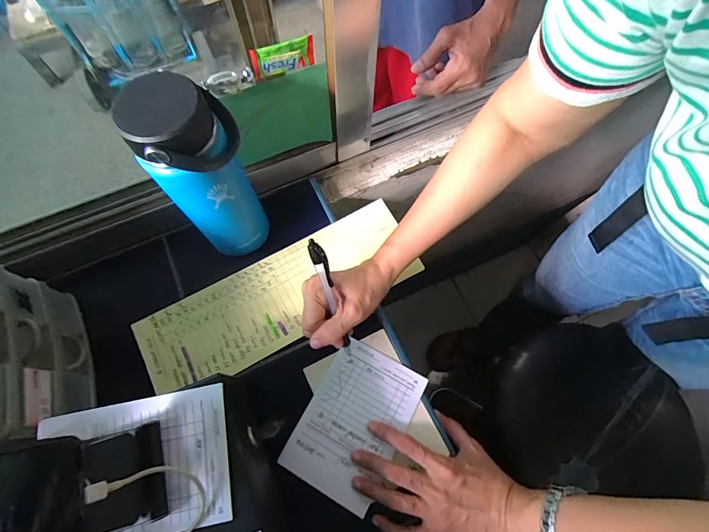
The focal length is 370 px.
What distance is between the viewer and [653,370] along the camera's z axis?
64.4 cm

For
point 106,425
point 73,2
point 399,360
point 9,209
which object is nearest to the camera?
point 106,425

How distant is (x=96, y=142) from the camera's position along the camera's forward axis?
175.1 centimetres

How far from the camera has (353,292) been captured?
0.36 metres

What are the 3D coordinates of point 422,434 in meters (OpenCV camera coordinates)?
(0.070, 0.172, 0.384)

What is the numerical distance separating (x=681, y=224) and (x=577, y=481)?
481mm

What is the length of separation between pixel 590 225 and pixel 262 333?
1.591ft

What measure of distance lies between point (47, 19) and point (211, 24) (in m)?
0.74

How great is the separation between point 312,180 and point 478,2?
0.49 metres

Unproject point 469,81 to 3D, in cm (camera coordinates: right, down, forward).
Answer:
(16.4, -26.3, 53.3)

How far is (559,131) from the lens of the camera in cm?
33.6

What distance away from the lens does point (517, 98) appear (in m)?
0.33

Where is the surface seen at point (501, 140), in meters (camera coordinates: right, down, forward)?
(0.143, -0.121, 0.363)

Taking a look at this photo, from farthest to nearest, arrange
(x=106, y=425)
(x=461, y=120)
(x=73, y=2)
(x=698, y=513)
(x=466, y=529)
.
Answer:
1. (x=73, y=2)
2. (x=461, y=120)
3. (x=466, y=529)
4. (x=106, y=425)
5. (x=698, y=513)

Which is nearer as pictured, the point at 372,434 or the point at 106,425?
the point at 106,425

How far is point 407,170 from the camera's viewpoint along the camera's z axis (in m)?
0.53

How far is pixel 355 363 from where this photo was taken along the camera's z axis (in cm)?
41.2

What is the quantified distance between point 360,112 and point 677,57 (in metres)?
0.38

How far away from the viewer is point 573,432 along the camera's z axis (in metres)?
0.60

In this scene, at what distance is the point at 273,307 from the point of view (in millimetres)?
436

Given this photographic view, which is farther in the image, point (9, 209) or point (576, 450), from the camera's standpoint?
point (9, 209)

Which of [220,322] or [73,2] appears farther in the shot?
[73,2]
